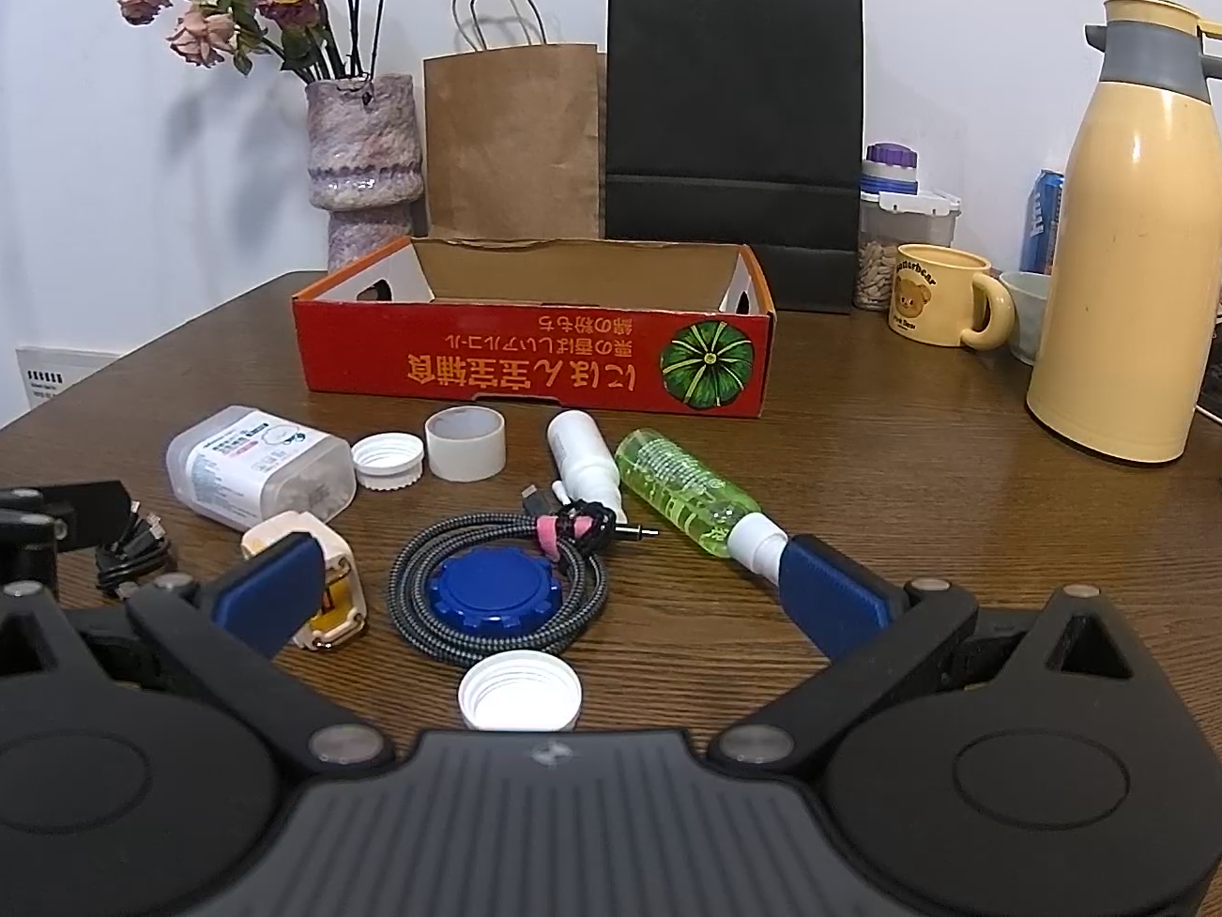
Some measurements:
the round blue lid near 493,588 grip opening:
5 centimetres
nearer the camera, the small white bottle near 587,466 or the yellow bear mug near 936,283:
the small white bottle
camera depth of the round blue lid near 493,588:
27 centimetres
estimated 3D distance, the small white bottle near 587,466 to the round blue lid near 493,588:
10 centimetres
